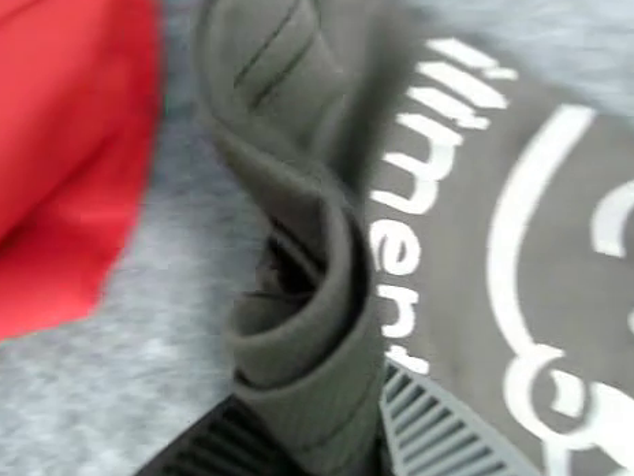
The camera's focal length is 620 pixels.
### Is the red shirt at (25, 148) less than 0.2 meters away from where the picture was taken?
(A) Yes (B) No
A

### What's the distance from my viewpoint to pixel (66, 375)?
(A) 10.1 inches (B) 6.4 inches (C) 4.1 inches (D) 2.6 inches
B

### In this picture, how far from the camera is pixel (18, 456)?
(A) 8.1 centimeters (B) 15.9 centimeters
B

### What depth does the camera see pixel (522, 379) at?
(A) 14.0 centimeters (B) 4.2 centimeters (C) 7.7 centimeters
A

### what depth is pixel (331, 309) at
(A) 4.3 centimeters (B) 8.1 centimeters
B

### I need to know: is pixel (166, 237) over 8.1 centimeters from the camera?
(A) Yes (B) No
A

